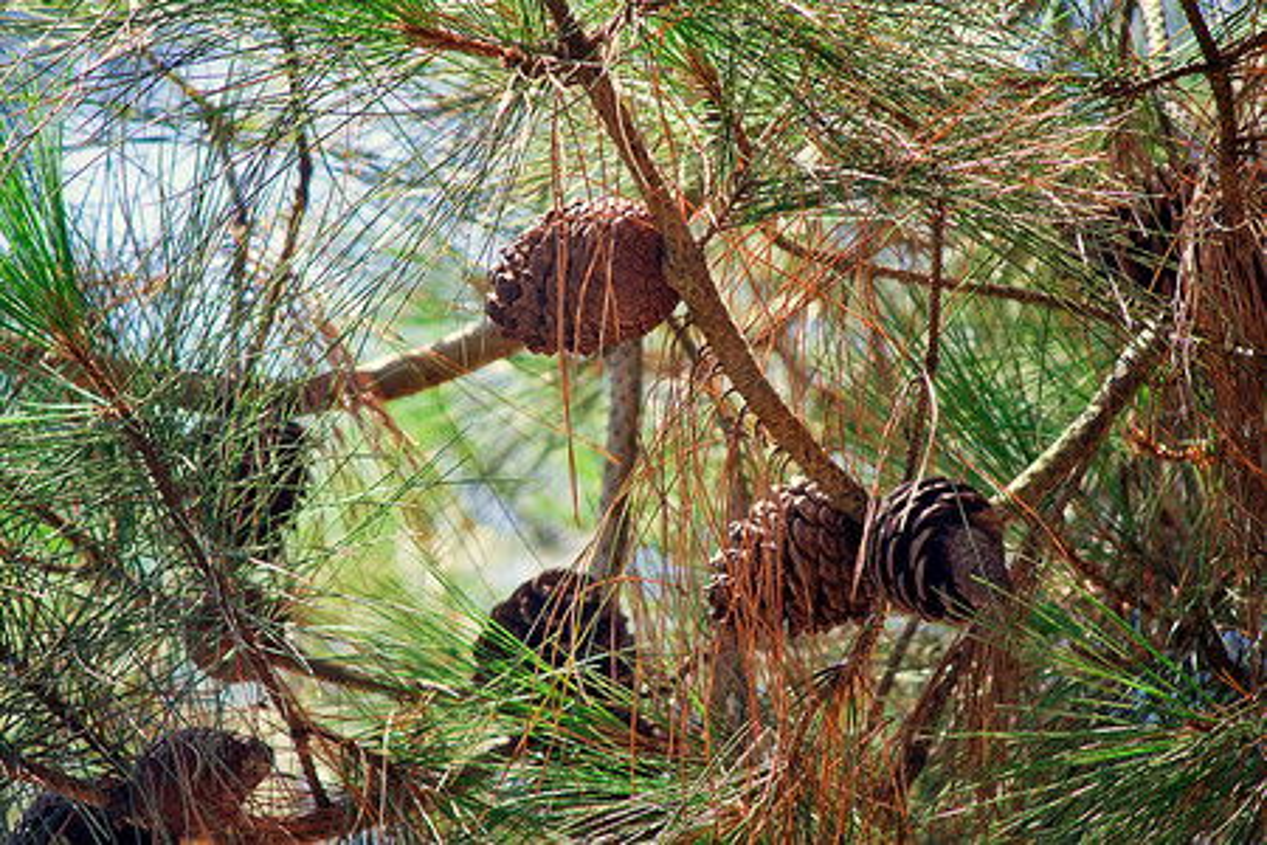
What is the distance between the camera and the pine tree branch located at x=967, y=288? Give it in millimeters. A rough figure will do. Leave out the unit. 1057
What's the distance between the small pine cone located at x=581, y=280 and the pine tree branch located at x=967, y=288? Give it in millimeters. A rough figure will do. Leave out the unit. 271
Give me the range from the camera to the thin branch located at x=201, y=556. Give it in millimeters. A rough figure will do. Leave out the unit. 902
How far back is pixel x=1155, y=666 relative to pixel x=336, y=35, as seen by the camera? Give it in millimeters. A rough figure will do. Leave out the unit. 172
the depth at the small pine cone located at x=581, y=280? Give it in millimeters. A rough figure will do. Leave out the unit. 875
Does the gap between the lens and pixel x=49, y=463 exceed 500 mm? yes
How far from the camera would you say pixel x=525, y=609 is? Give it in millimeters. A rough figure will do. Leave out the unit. 1164
